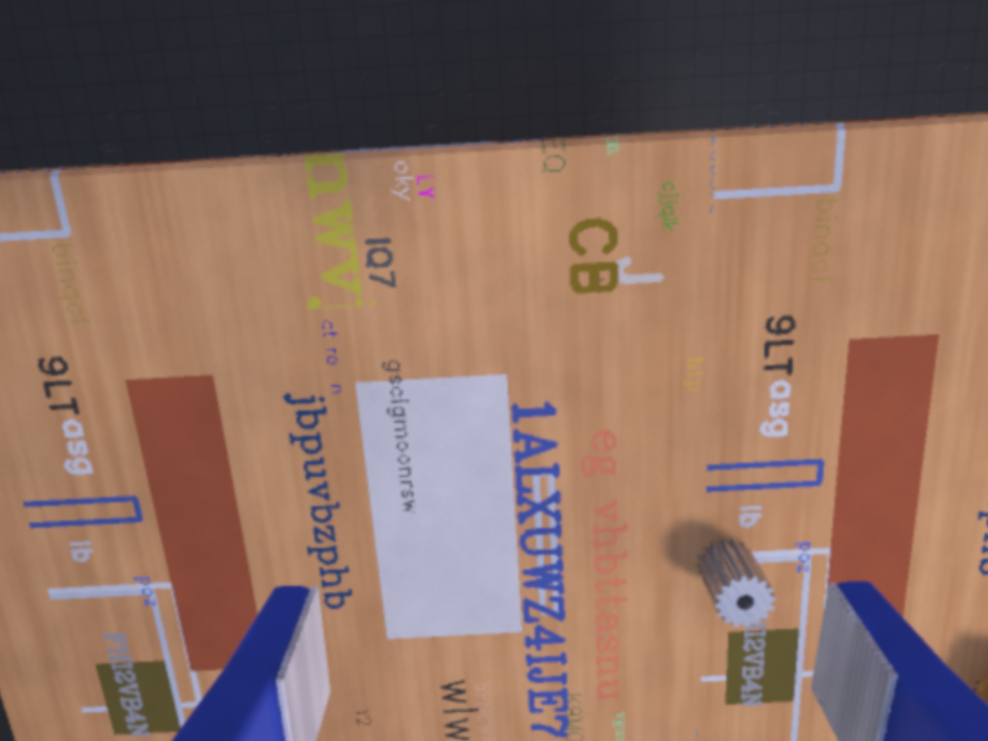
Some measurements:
How much do I need to move up or down, in my own frame, to center the gripper on the spot at (716,322)? Up 0.8 centimetres
Tell me the horizontal and vertical moves to align the end effector with the spot at (450,333). Left 2.8 centimetres / up 0.5 centimetres
Tell me whether the gear is left or right of the end effector. Right
Is the spot at (949,454) right of the gripper or left of it? Right
What is the lateral distance, with direction, from the gripper tips to the spot at (716,322)? Right 6.0 centimetres
Question for the scene: gripper goes 20 centimetres ahead in its facing direction — is the gear still beyond it? Return a boolean. False
